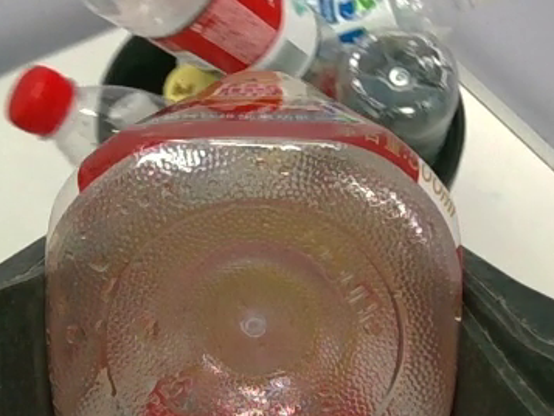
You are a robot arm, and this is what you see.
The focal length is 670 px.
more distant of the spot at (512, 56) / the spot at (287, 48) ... The spot at (512, 56)
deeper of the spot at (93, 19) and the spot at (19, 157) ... The spot at (93, 19)
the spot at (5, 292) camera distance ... 9.8 cm
